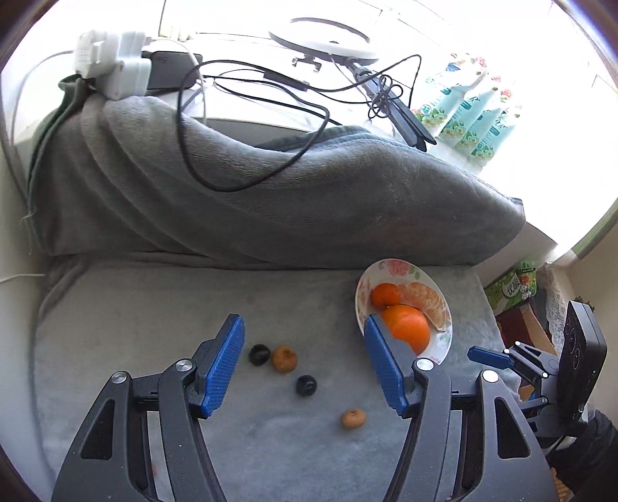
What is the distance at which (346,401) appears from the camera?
0.240 m

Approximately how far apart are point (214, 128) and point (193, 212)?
8.0cm

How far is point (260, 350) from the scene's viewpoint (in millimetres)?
233

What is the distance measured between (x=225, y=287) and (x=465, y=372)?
15.85 inches

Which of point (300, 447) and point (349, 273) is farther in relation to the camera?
point (349, 273)

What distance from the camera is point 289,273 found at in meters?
0.318

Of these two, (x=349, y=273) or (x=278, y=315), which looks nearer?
(x=278, y=315)

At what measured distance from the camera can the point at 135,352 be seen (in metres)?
0.197

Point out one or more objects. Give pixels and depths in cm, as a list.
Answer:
- dark berry (259, 354): 23.1 cm
- tan fruit (285, 358): 23.2 cm

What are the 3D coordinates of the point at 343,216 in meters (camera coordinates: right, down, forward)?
(0.038, -0.038, 0.228)

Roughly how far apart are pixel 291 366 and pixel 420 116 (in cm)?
45.8

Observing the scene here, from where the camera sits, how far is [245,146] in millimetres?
151

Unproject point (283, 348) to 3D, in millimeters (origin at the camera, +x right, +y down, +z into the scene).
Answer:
(-22, 98, 239)

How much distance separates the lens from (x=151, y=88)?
14.4 centimetres

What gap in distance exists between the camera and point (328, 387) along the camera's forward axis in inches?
9.65

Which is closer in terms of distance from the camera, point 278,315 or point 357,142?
point 357,142

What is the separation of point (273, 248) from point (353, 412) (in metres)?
0.212

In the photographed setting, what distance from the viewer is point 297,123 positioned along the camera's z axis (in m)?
0.184
